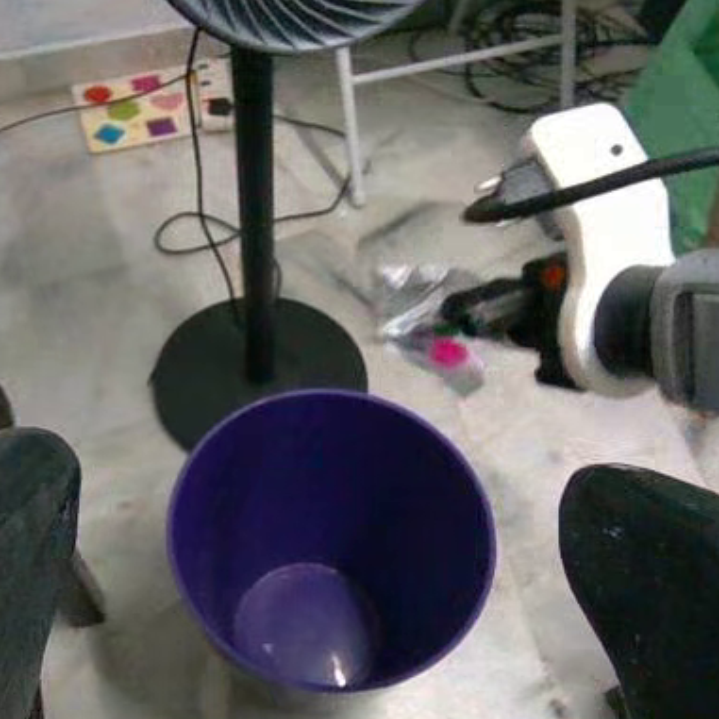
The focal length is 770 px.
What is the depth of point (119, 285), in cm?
110.6
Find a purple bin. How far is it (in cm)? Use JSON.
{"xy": [334, 542], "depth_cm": 85.2}
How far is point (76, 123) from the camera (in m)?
1.295
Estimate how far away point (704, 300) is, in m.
0.264
